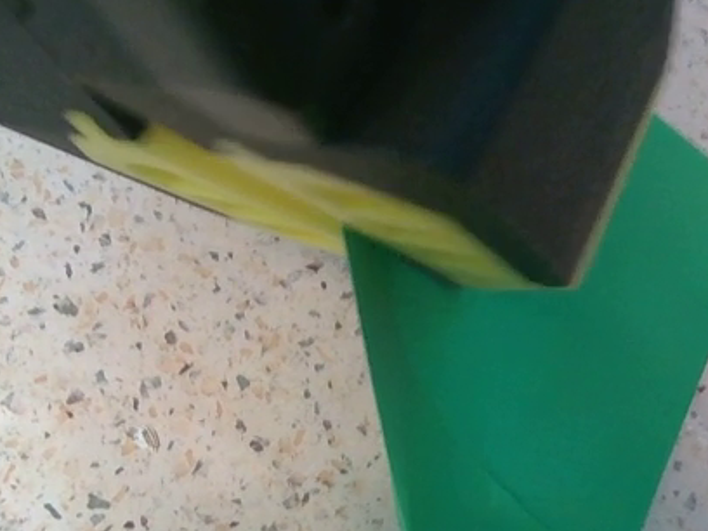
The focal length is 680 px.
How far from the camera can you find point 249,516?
12.5cm

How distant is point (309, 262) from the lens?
0.473ft

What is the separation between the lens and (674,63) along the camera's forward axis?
17.6 centimetres

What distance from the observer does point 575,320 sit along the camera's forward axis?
14.4 cm

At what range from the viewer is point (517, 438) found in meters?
0.133

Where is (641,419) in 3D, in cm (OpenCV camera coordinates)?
(6.1, 3.3, 13.8)

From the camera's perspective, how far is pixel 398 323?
13.9 centimetres

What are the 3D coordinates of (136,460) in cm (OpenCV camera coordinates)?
(-4.0, 3.6, 12.6)

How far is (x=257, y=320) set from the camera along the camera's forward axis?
139mm

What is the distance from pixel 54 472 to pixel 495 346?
0.088m

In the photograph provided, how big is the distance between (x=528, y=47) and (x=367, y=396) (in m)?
0.096

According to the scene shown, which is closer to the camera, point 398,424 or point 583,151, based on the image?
point 583,151

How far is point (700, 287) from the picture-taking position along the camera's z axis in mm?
152

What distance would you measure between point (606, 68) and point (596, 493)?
97 mm

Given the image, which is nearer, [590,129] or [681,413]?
[590,129]

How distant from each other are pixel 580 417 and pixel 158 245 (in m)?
0.094

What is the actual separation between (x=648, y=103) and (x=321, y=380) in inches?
3.22

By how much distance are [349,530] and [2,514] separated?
6.2 centimetres

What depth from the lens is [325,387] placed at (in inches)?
5.32

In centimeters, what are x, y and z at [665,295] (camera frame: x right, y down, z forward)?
(7.1, 0.7, 15.0)
